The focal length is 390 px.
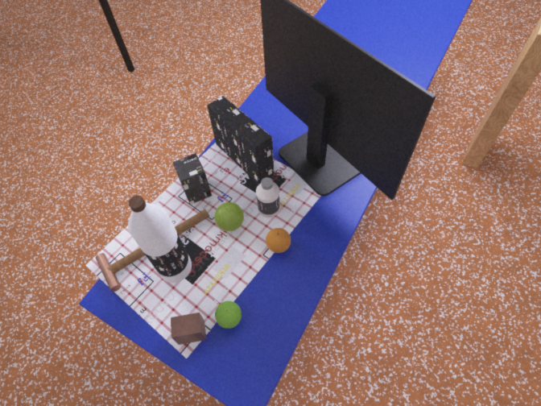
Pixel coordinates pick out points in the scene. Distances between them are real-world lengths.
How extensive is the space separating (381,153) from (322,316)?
876 mm

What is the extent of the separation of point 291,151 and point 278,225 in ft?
0.840

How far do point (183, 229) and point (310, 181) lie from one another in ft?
1.255

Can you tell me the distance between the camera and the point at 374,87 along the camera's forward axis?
79.8cm

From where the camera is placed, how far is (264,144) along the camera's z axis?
1.008 metres

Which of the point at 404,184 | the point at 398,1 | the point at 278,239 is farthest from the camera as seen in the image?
the point at 404,184

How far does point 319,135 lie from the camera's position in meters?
1.031

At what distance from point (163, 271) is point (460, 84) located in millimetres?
2058

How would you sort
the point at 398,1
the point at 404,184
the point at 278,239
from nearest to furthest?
the point at 278,239 → the point at 398,1 → the point at 404,184

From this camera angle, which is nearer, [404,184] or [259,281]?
[259,281]

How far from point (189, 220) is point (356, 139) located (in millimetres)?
482

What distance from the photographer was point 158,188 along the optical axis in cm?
194.5

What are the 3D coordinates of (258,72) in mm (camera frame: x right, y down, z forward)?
(-79, -815, 2406)

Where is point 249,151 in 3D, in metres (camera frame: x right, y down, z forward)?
(-0.058, -0.137, 1.037)

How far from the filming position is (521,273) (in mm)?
1636

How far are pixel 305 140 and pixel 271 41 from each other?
1.024 feet

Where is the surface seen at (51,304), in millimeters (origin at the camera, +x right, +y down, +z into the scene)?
(-960, 443, 1627)

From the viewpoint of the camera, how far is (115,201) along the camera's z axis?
191.2cm

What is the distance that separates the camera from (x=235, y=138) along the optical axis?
1058 mm

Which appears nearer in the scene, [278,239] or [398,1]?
[278,239]

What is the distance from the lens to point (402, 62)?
4.579 ft

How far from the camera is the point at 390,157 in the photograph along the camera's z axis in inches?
34.60

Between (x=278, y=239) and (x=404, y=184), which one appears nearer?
(x=278, y=239)
